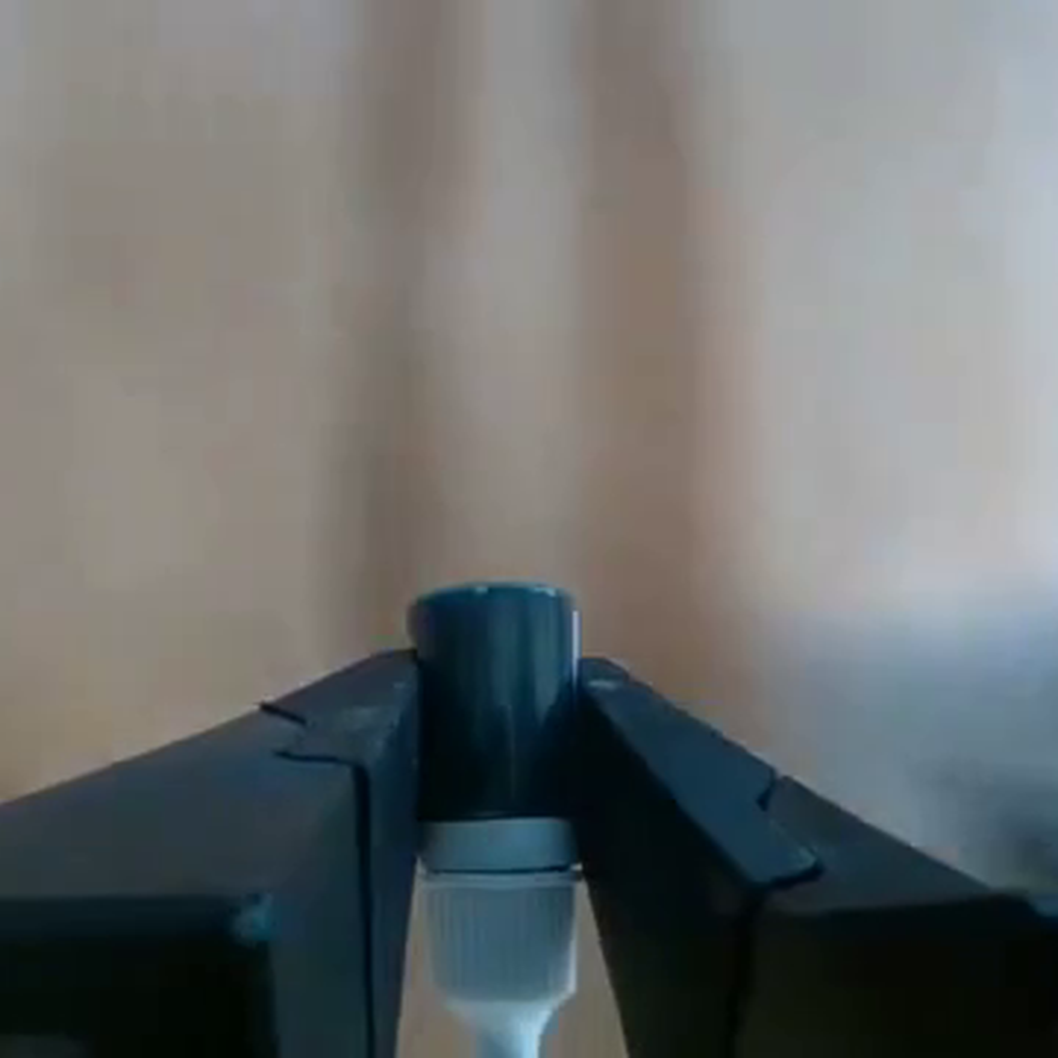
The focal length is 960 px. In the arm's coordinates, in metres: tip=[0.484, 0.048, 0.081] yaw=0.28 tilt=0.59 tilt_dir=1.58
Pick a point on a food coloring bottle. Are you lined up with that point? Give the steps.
Food coloring bottle: at (489, 662)
Where the gripper would land: (502, 692)
Gap right in the image ≈ -0.005 m
Gap up in the image ≈ 0.001 m
Image right, in the arm's axes = (cos(yaw), sin(yaw)) = (cos(0.28), sin(0.28)) = (0.961, 0.276)
Image up, in the arm's axes = (-sin(yaw), cos(yaw)) = (-0.276, 0.961)
Move = gap right × image right + gap up × image up = -0.005 × (0.961, 0.276) + 0.001 × (-0.276, 0.961) = (-0.005, 0.000) m
Target = tip + move = (0.484, 0.048) + (-0.005, 0.000) = (0.479, 0.048) m
Length of the move = √((-0.005)² + 0.000²) = 0.005 m
Lined up (within 0.02 m)? 0.005 < 0.02, so yes
